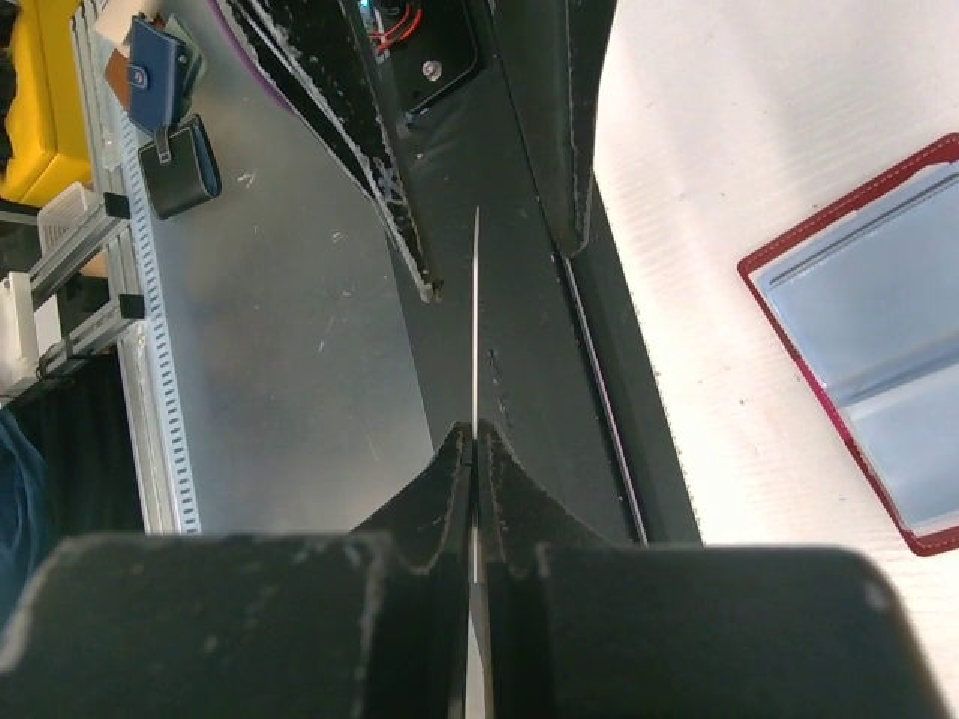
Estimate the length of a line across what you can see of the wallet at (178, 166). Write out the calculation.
Physical size: about 8.0 cm
Endpoints: (164, 127), (192, 206)
Apparent size = sqrt((192 - 164)^2 + (206 - 127)^2) = 84 px
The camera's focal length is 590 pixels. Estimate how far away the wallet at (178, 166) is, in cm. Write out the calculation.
Depth = focal length * physical size / apparent size = 590 * 8.0 / 84 = 56.2 cm
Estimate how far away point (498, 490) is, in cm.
9.7
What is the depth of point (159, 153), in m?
0.576
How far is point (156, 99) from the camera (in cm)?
58.0
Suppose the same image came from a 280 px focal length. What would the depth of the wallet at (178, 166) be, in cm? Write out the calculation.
Depth = focal length * physical size / apparent size = 280 * 8.0 / 84 = 26.7 cm
